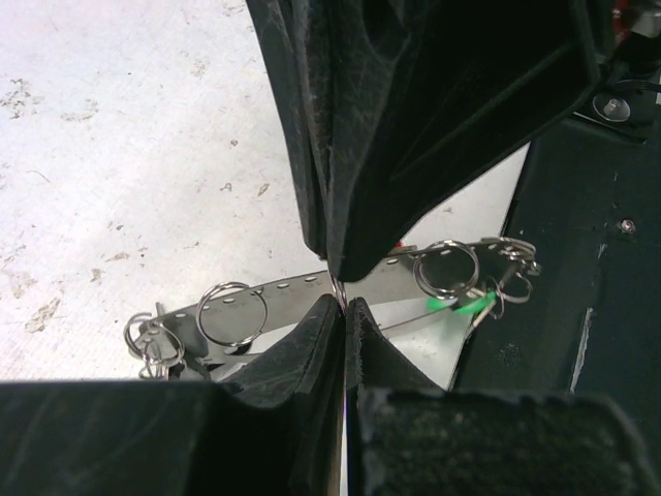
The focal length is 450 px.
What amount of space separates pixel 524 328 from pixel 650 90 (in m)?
0.240

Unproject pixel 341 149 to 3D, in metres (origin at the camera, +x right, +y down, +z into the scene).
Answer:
(0.002, -0.020, 0.089)

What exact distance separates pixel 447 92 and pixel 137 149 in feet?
0.926

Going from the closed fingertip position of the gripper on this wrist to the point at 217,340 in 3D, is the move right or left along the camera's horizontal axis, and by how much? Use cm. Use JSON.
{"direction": "left", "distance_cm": 4.5}

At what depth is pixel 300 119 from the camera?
0.315ft

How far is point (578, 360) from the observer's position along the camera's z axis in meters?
0.255

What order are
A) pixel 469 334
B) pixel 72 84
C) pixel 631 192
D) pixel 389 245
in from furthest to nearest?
1. pixel 72 84
2. pixel 631 192
3. pixel 469 334
4. pixel 389 245

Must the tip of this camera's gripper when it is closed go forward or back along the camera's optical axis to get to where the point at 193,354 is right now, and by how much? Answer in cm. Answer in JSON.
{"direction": "forward", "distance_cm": 2.3}

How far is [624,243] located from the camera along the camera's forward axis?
0.953 feet

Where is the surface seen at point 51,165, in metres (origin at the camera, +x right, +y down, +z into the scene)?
(-0.185, -0.054, 0.308)

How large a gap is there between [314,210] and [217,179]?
0.207 m

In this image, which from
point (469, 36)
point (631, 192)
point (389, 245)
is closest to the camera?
point (469, 36)

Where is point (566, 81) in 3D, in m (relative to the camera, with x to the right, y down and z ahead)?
(0.047, -0.033, 0.085)

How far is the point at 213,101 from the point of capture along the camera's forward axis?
1.104ft

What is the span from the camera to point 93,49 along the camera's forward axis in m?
0.358

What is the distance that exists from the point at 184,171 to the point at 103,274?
84mm

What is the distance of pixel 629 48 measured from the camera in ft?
1.125

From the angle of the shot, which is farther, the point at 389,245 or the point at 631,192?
the point at 631,192

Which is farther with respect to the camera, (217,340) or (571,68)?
(217,340)

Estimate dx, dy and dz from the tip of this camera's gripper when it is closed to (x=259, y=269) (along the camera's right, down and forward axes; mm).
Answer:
(-48, -6, 129)

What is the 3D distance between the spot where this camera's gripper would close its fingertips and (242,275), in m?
0.139

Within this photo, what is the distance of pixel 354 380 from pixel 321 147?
0.158 feet

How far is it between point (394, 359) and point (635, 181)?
1.041 feet

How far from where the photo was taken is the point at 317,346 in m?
0.097

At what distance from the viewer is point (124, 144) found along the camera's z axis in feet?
1.042

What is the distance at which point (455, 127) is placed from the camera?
0.088 m
